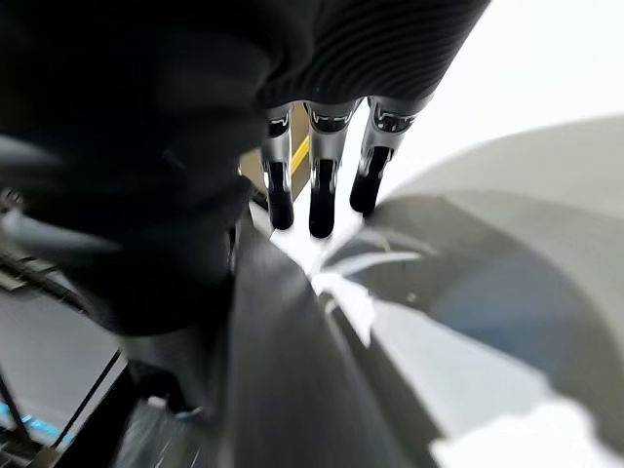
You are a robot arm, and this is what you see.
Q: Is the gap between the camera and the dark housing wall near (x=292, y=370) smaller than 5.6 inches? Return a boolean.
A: True
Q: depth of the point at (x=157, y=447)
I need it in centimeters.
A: 6.8 centimeters
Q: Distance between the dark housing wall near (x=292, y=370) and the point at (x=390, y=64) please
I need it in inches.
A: 3.4 inches
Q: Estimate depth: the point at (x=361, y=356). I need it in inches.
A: 4.4 inches
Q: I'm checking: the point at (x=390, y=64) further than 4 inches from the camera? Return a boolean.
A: False
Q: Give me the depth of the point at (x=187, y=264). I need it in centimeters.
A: 6.6 centimeters
